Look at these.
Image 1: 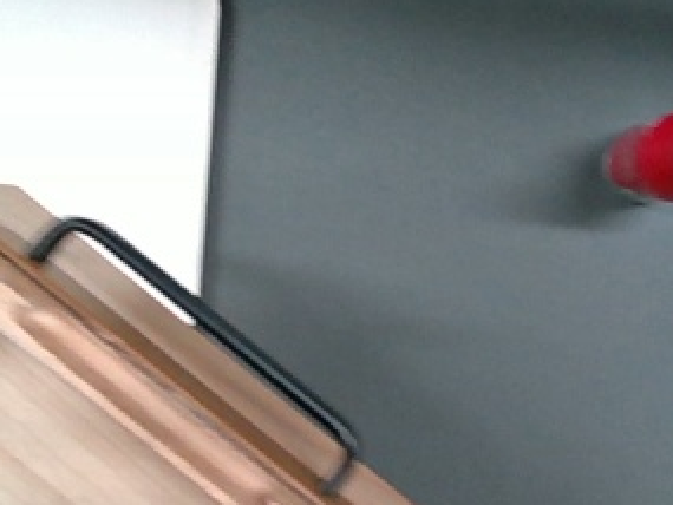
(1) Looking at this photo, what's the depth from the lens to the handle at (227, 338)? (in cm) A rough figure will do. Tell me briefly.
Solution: I'd say 39 cm.
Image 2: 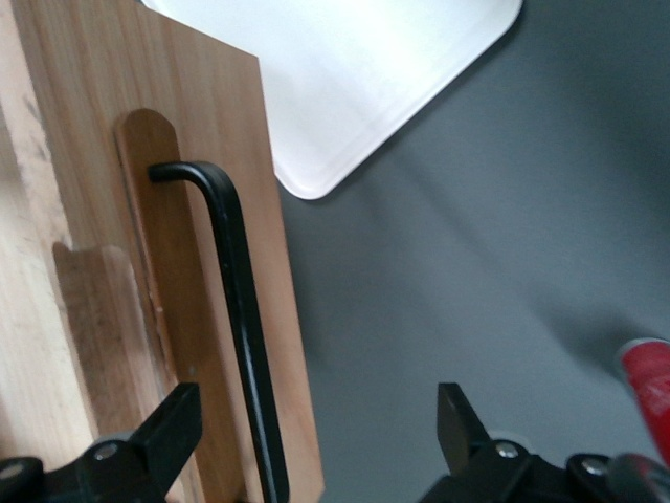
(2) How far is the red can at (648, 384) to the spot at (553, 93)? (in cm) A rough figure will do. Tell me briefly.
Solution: About 24 cm, straight-line.
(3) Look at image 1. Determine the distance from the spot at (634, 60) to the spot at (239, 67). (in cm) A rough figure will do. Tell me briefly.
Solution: Roughly 27 cm in a straight line.
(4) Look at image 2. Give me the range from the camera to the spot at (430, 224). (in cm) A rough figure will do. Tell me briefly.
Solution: Maybe 38 cm.
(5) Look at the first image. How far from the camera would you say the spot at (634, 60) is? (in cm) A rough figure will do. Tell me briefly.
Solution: Somewhere near 63 cm.
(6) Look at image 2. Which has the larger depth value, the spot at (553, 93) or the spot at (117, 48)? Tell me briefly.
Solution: It's the spot at (553, 93).
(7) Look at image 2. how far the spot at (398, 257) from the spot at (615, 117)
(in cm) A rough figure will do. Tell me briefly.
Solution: Close to 21 cm.
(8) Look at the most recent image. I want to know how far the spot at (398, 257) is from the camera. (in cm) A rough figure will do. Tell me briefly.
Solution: It's about 40 cm away.
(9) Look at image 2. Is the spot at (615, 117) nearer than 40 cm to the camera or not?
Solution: yep
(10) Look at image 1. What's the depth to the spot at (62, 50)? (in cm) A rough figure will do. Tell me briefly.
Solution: 67 cm.
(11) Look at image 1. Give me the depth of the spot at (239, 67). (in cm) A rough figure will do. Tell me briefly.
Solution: I'd say 66 cm.
